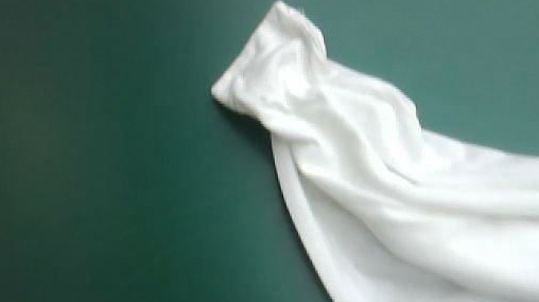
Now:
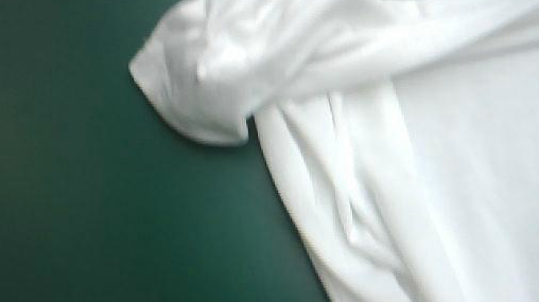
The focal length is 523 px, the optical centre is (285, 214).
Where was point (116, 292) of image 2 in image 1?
[139, 146]
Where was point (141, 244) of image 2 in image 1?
[167, 105]
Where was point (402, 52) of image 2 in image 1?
out of view
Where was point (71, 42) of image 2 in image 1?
out of view
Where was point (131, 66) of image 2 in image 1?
out of view
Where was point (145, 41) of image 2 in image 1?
out of view
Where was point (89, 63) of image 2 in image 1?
out of view
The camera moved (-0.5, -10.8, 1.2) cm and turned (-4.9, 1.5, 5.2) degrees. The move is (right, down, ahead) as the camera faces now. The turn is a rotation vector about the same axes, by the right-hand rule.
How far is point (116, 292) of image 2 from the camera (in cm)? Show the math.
Same point in image 1: (139, 146)
Lens distortion: small
Without the rotation = (139, 146) rotated by (4.9, -1.5, -5.2) degrees = (114, 114)
Parallax in y = 114 − 292 = -178 px
Pixels from centre = 114 − 214 = -100 px
Depth = (focal length × move down − pixels from centre × move ahead) / parallax = (523 × (-10.8) − (-100) × 1.2) / (-178) = (-5648.4 − (-120)) / (-178) = -5528.4 / (-178) = 31.1 cm
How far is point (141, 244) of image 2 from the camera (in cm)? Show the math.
Same point in image 1: (167, 105)
Lens distortion: small
Without the rotation = (167, 105) rotated by (4.9, -1.5, -5.2) degrees = (138, 69)
Parallax in y = 69 − 244 = -175 px
Pixels from centre = 69 − 214 = -145 px
Depth = (focal length × move down − pixels from centre × move ahead) / parallax = (523 × (-10.8) − (-145) × 1.2) / (-175) = (-5648.4 − (-174)) / (-175) = -5474.4 / (-175) = 31.3 cm
